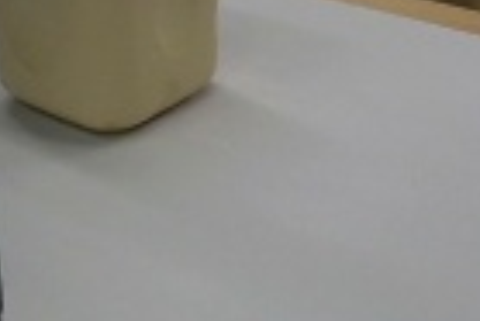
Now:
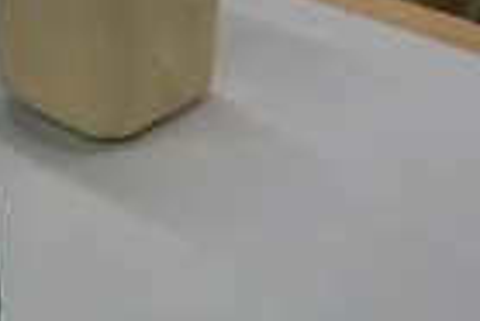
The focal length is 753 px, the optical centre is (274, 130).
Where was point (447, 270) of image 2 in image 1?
[468, 239]
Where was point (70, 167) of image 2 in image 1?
[74, 159]
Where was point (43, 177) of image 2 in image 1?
[46, 170]
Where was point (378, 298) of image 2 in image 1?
[397, 268]
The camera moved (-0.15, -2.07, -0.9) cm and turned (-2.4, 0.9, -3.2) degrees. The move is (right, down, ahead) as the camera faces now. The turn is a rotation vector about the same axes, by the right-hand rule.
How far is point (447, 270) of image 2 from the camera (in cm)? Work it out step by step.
Match in image 1: (468, 239)
Lens distortion: small
Corrected for the turn = (468, 239) rotated by (2.4, -0.9, 3.2) degrees = (449, 217)
Disparity in y = 217 − 270 = -53 px
Pixels from centre = 217 − 130 = 87 px
Depth = (focal length × move down − pixels from centre × move ahead) / disparity = (753 × (-2.07) − 87 × (-0.9)) / (-53) = (-1558.71 − (-78.3)) / (-53) = -1480.41 / (-53) = 27.9 cm
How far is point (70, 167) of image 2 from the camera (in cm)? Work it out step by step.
Match in image 1: (74, 159)
Lens distortion: small
Corrected for the turn = (74, 159) rotated by (2.4, -0.9, 3.2) degrees = (61, 116)
Disparity in y = 116 − 167 = -51 px
Pixels from centre = 116 − 130 = -14 px
Depth = (focal length × move down − pixels from centre × move ahead) / disparity = (753 × (-2.07) − (-14) × (-0.9)) / (-51) = (-1558.71 − 12.6) / (-51) = -1571.31 / (-51) = 30.8 cm
